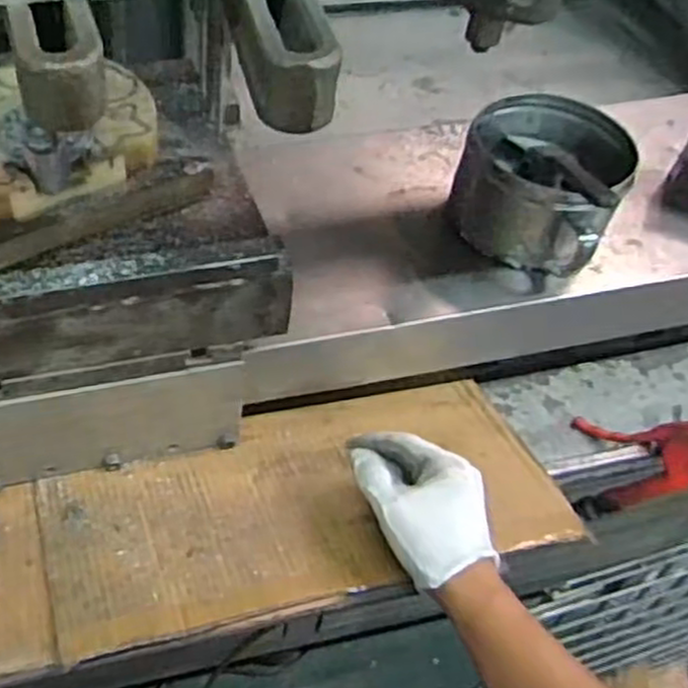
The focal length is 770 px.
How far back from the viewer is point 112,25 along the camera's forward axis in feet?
2.861

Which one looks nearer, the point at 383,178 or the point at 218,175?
the point at 218,175

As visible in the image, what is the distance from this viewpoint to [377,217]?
2.414 ft

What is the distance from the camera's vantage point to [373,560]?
56.7 cm

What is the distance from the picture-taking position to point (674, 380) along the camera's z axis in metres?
0.846

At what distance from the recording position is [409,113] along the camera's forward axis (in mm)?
1115

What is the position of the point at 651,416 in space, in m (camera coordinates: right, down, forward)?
(0.291, 0.073, 0.806)

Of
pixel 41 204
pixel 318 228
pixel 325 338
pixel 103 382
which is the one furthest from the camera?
pixel 318 228

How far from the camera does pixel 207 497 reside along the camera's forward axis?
593 mm

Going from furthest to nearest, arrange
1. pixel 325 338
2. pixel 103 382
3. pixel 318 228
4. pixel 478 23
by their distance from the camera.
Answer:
pixel 318 228 → pixel 325 338 → pixel 103 382 → pixel 478 23

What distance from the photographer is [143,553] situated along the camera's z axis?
0.540 m

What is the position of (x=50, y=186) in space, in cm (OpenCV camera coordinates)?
(-18.3, -9.8, 46.4)

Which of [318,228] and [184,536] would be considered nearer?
[184,536]

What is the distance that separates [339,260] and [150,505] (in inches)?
10.49

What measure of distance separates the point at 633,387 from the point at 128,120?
56.3cm

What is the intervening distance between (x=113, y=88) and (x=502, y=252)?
1.164 feet

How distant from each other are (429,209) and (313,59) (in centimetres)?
47.5

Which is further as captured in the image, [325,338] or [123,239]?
[325,338]

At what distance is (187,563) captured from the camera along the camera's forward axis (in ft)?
1.771

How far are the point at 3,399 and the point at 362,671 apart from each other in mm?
931

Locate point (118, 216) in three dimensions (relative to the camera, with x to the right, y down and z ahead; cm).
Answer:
(-14.8, -8.3, 49.5)

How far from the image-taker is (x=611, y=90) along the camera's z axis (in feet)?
4.047

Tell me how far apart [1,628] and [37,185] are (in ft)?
0.980
